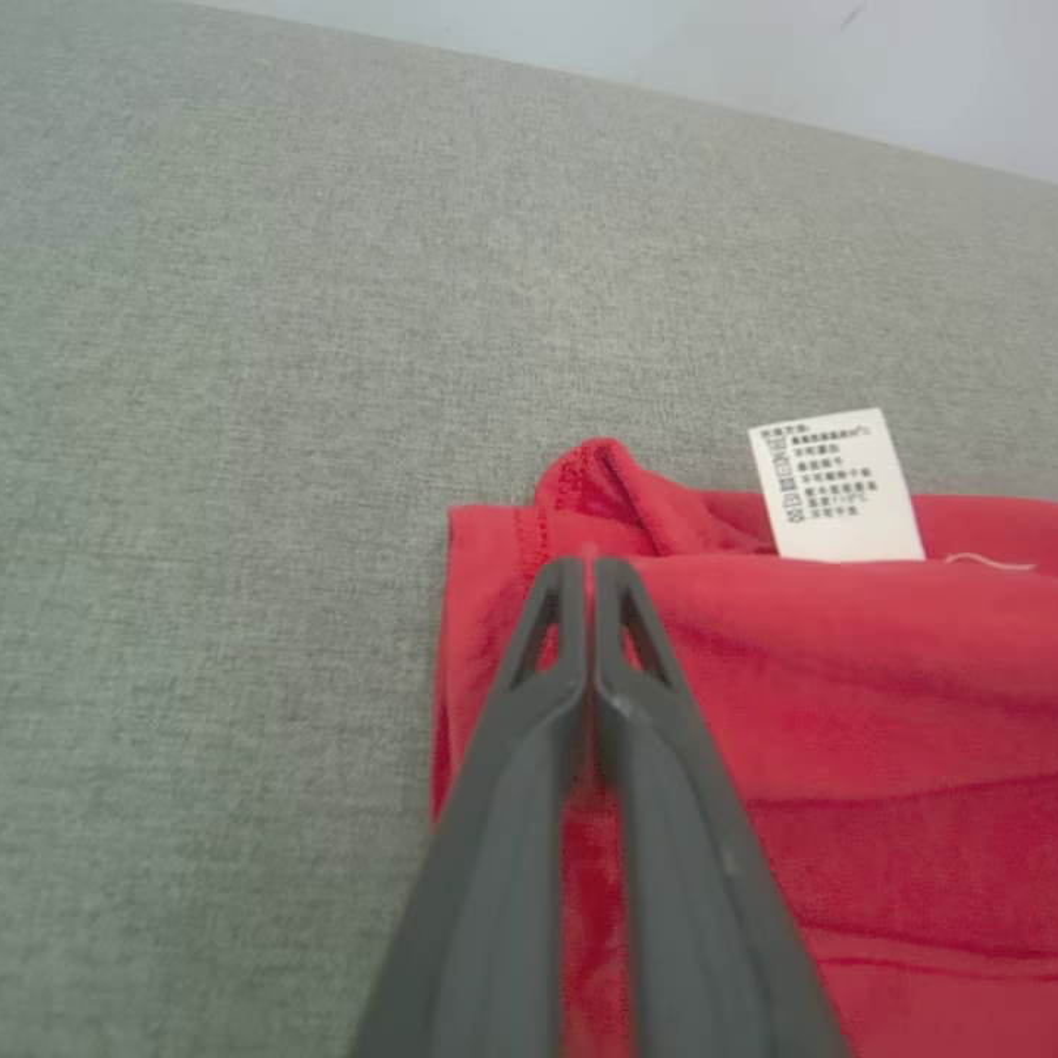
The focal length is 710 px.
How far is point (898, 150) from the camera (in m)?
0.31
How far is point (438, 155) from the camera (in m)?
0.22
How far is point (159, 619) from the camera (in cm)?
12.4
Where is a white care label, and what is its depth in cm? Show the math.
Location: (829, 468)
Edges: (815, 416), (853, 560)
Size in the image = √((853 − 815)² + (560 − 416)²) = 149 px
True size ≈ 3.0 cm
Distance from the camera = focal length × true size / size in the image = 710 × 3.0 / 149 = 14.3 cm
